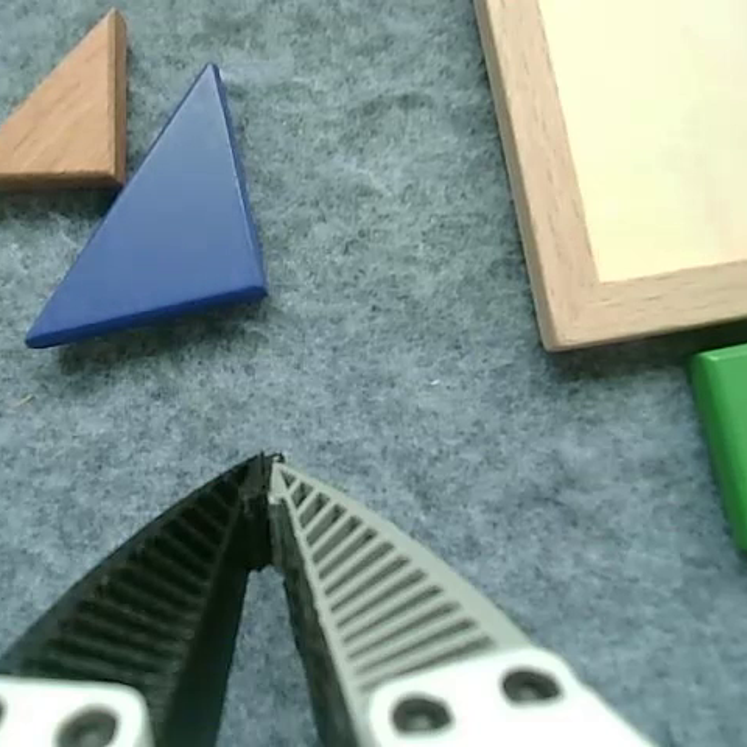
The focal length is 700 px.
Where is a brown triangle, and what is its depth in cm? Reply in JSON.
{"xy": [59, 126], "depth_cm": 13.7}
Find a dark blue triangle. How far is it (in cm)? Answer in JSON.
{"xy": [161, 234], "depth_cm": 13.4}
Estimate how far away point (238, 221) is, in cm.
13.3
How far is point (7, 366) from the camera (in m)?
0.14
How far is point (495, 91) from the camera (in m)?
0.13
